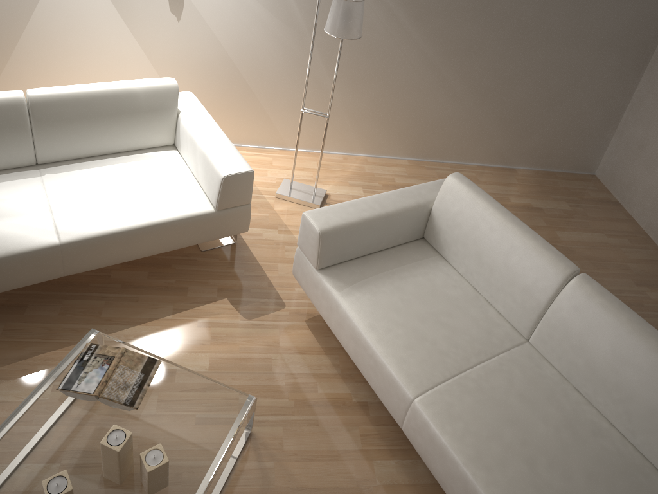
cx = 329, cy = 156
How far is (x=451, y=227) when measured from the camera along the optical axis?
2607mm

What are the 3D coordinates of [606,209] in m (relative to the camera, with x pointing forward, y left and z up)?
(4.03, -1.99, -0.38)

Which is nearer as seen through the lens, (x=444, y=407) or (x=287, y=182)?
(x=444, y=407)

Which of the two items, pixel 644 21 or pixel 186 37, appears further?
pixel 644 21

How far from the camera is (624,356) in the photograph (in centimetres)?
198

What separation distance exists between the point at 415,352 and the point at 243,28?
2.23 meters

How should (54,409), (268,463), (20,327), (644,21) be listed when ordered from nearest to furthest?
1. (54,409)
2. (268,463)
3. (20,327)
4. (644,21)

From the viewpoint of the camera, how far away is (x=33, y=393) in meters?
1.93

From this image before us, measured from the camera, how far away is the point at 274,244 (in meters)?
3.15

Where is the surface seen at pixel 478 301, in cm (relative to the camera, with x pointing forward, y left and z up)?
(245, -65, -63)

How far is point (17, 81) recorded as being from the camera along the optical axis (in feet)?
11.6

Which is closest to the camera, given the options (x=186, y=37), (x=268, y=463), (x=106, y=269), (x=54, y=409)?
(x=54, y=409)

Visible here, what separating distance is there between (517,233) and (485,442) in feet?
2.76

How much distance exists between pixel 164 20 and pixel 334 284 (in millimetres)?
1999

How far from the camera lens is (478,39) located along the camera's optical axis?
3.72 metres

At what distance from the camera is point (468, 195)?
256cm

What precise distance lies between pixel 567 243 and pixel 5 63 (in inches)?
146

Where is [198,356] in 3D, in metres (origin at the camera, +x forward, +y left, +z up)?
(2.46, 0.57, -0.87)

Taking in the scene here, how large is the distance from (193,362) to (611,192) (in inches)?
131

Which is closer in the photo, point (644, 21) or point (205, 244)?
point (205, 244)

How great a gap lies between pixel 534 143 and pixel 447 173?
0.72 meters

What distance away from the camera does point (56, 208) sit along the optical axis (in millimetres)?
2522

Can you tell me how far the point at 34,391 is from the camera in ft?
6.36
